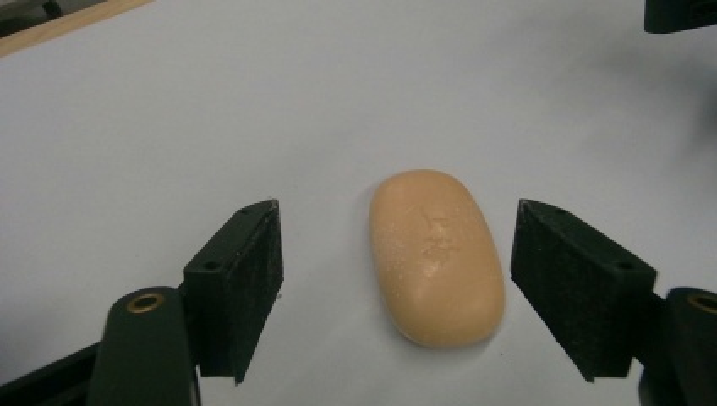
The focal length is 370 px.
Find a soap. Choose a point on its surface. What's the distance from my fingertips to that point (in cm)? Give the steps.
Where the fingertips would meet: pixel (389, 227), depth: about 11.4 cm
Soap: pixel (435, 254), depth: about 16.5 cm
Ahead = object depth - fingertip depth = 16.5 - 11.4 = 5.1 cm
Right of the fingertips: about 2.5 cm
Down from the fingertips: about 1.6 cm
Straight-line distance = sqrt(ahead^2 + right^2 + down^2) = sqrt(5.1^2 + 2.5^2 + 1.6^2) = 5.9 cm
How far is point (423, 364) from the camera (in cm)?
16.1
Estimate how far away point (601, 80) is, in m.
0.270
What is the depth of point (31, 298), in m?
0.178
